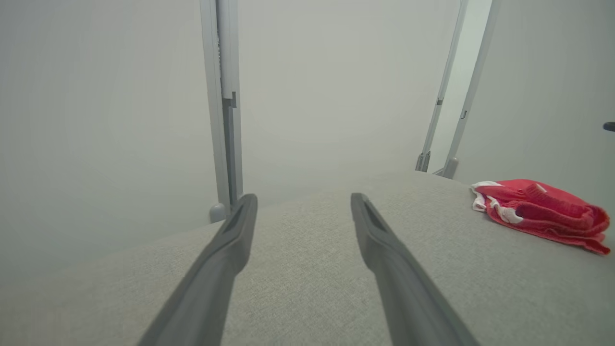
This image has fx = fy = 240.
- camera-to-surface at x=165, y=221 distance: 516 millimetres
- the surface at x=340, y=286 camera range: 206 millimetres
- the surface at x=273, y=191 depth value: 695 millimetres
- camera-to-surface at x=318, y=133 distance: 716 millimetres
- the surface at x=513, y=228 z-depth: 315 millimetres
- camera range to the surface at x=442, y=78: 1021 millimetres
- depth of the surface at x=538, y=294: 208 millimetres
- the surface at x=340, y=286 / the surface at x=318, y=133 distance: 564 millimetres
